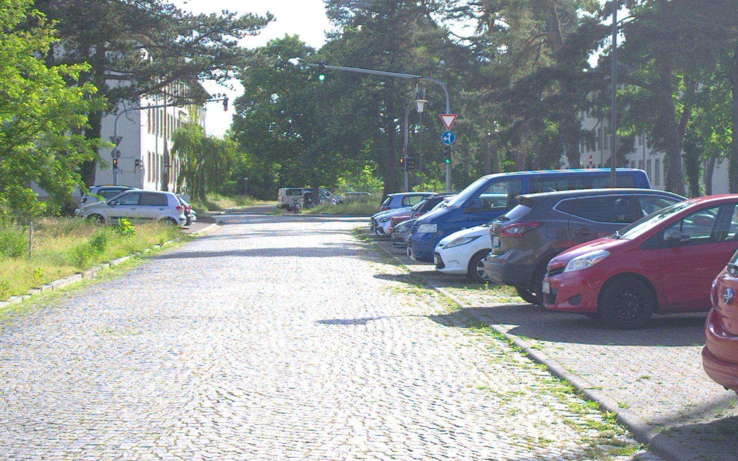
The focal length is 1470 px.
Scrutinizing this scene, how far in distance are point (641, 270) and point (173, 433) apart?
8.52 m

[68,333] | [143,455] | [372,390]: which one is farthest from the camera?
[68,333]

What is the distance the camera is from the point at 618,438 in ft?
30.8

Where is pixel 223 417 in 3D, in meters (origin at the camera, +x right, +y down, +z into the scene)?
(-0.94, 1.20, 9.48)

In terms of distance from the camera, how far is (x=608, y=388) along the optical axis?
11.5 metres

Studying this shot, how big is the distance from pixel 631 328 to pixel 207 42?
5679cm

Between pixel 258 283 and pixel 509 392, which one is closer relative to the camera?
pixel 509 392

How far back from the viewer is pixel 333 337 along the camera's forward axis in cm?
1485

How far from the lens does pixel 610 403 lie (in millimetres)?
10792

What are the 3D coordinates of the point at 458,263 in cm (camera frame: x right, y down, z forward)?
(155, 57, 2548)

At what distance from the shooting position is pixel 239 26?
71356 millimetres

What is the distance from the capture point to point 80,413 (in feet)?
31.6

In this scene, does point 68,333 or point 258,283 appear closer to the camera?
point 68,333

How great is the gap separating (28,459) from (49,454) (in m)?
0.14

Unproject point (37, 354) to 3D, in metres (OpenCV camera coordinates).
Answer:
(-3.02, 1.12, 13.43)

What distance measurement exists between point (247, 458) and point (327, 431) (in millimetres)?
950

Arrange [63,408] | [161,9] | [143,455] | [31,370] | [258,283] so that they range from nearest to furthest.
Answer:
[143,455] < [63,408] < [31,370] < [258,283] < [161,9]

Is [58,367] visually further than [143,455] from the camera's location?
Yes

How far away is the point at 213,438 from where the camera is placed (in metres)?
8.70

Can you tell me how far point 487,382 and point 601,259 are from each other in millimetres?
5172

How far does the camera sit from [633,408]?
10.5 meters

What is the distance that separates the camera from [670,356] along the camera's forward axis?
45.0ft

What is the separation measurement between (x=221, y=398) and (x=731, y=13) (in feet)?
146
